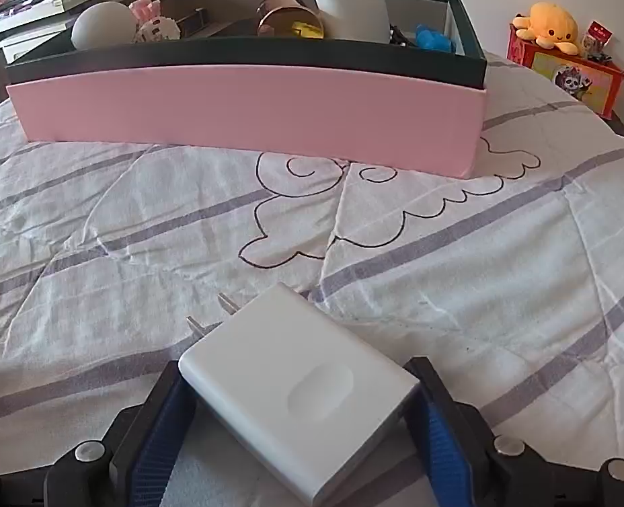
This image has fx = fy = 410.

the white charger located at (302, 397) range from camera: 0.09 m
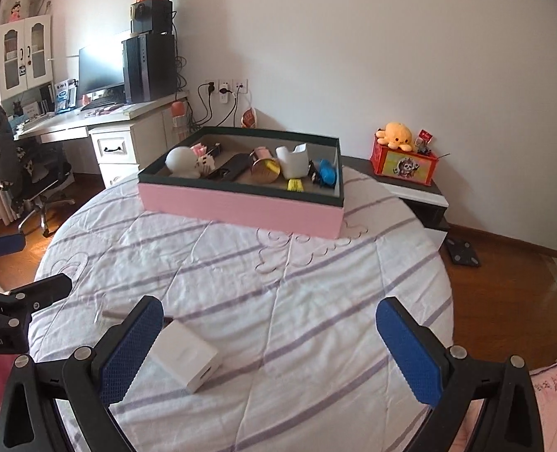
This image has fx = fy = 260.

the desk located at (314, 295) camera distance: 0.24 m
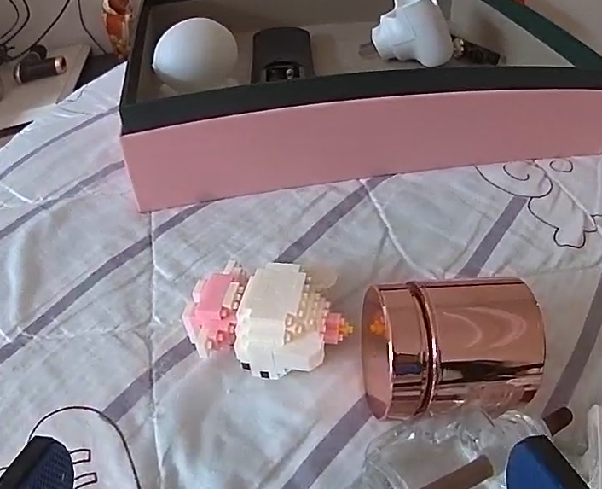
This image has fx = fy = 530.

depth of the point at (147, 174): 0.25 m
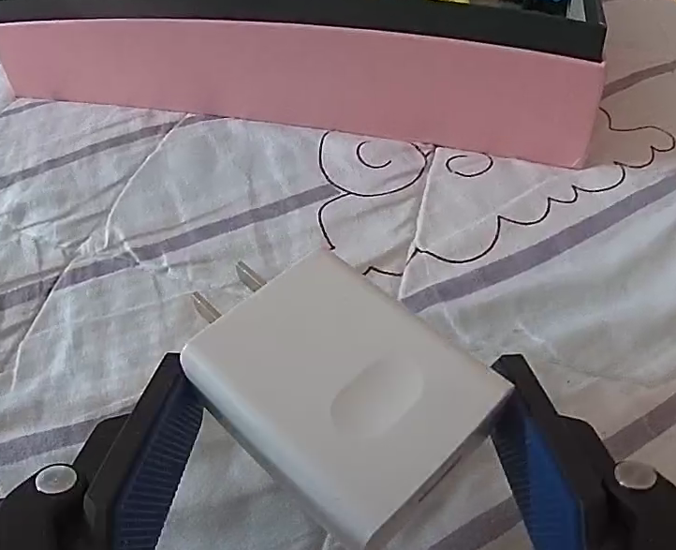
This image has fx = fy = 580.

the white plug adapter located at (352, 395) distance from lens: 0.10 m
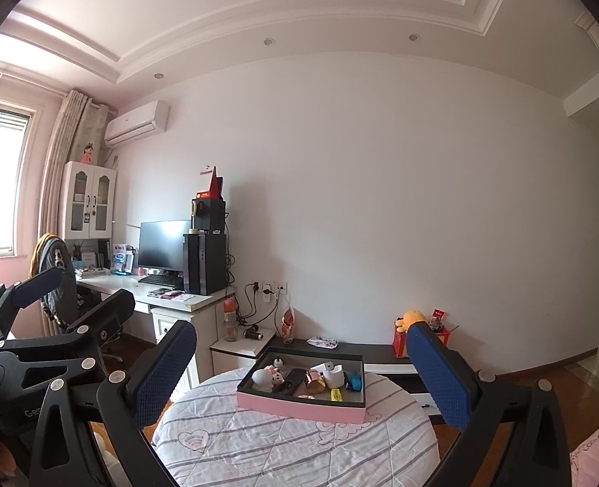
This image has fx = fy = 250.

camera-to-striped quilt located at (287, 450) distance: 0.34 m
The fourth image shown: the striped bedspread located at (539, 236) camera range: 0.18 m
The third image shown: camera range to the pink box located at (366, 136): 0.26 m
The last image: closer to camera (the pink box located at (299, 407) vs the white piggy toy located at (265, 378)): the pink box
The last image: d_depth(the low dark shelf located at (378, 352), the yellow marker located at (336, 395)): 0.88 m
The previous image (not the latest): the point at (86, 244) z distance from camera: 0.19 m
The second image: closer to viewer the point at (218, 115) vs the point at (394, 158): the point at (394, 158)
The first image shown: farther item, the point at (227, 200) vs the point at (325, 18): the point at (325, 18)
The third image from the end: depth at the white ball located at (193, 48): 0.26 m
